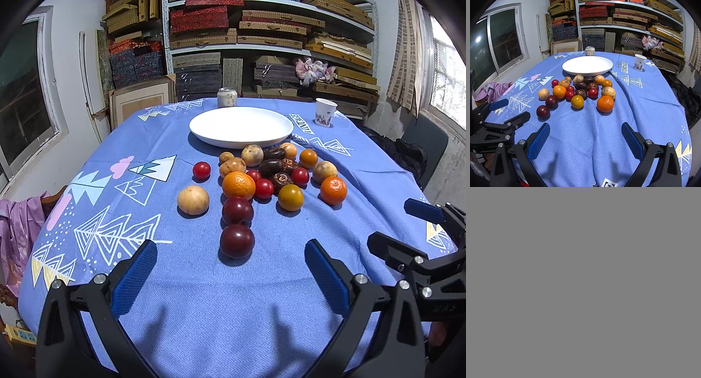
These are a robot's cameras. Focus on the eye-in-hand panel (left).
Q1. So which is further, the point at (86, 149) or the bare white plate near (241, 126)? Reply in plain English.
A1. Of the point at (86, 149) and the bare white plate near (241, 126), the one sitting further away is the point at (86, 149).

Q2. What's the distance between the point at (123, 68) and the bare white plate near (241, 126)? Reply in plain English.
A2. The straight-line distance between the point at (123, 68) and the bare white plate near (241, 126) is 1541 mm.

Q3. Calculate the distance from the point at (335, 97) to the point at (304, 309). Reply in plain English.
A3. Measured in 3D, the distance from the point at (335, 97) to the point at (304, 309) is 1645 mm.

